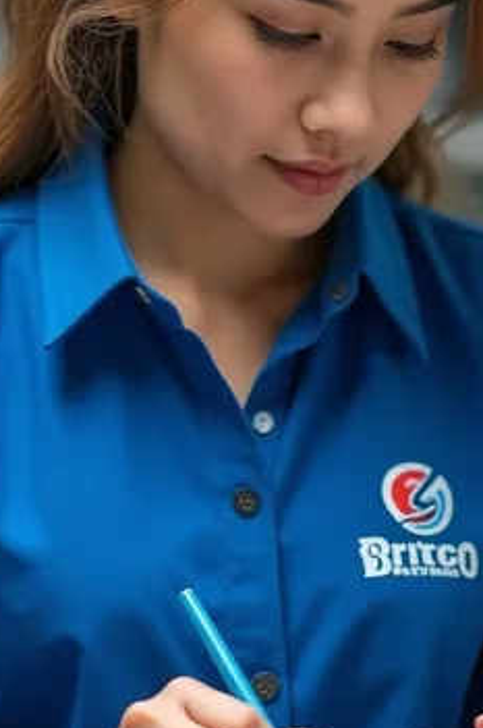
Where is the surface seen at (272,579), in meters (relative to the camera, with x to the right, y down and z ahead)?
(0.02, 0.14, 1.50)

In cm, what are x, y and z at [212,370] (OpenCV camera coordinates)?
(-2, 0, 153)

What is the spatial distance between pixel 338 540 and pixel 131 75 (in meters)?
0.37

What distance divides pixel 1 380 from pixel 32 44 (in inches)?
10.2

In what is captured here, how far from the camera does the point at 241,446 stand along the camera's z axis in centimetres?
152

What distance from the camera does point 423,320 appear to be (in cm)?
166

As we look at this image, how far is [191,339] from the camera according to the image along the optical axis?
154 centimetres

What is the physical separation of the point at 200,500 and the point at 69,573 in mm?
100

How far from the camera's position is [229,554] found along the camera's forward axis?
1.49 metres

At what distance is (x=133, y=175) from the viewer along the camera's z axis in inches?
64.7

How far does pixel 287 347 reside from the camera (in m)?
1.57

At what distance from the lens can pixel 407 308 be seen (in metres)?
1.64

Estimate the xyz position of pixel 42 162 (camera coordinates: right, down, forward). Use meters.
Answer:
(-0.14, -0.14, 1.66)

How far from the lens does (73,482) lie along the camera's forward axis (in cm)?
149

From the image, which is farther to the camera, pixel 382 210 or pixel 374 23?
pixel 382 210

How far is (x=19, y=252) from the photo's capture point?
158 cm

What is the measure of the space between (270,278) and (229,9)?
10.3 inches

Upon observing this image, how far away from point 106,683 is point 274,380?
0.23 meters

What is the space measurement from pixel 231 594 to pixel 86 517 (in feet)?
0.34
